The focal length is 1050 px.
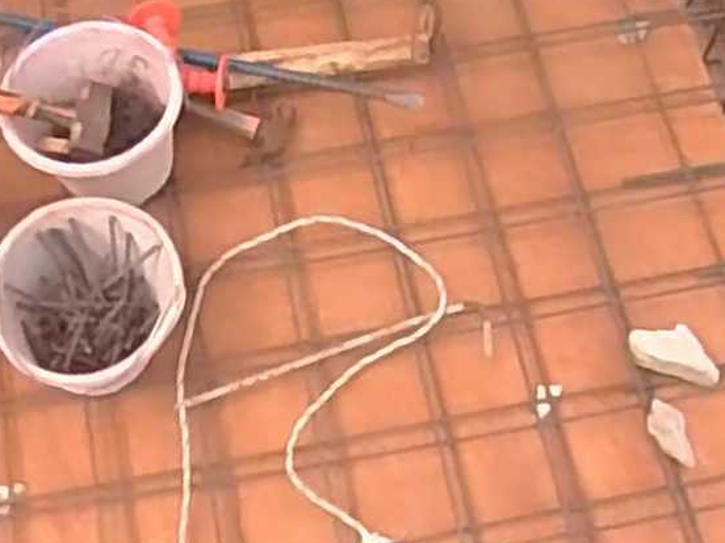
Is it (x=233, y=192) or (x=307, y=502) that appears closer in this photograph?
(x=307, y=502)

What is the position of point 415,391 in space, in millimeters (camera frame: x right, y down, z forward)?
(73, 168, 1449)

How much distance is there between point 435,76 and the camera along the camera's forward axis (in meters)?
1.703

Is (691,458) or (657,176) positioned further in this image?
(657,176)

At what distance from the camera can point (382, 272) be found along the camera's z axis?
5.024 ft

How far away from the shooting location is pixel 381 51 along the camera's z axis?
1688 mm

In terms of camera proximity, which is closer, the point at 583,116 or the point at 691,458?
the point at 691,458

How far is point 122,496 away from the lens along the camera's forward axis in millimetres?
1359

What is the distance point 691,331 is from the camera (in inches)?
59.05

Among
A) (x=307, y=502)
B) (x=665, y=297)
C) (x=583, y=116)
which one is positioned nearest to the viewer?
(x=307, y=502)

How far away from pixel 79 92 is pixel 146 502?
593 mm

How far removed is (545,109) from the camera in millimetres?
1683

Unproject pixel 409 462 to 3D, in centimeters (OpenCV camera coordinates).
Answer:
(6.2, 26.1, 140.7)

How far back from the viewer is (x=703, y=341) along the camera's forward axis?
1520 millimetres

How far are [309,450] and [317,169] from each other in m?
0.460

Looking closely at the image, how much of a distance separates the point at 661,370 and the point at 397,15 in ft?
2.451

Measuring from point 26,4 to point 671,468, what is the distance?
1.265 metres

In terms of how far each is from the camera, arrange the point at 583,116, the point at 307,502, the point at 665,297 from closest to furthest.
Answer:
the point at 307,502
the point at 665,297
the point at 583,116

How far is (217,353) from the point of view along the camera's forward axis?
1443 mm

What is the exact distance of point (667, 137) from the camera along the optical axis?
1683mm

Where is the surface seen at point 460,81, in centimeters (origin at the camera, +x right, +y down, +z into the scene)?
(15.6, -30.3, 173.5)

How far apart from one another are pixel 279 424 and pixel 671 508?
1.738 ft

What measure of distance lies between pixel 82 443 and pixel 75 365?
5.62 inches
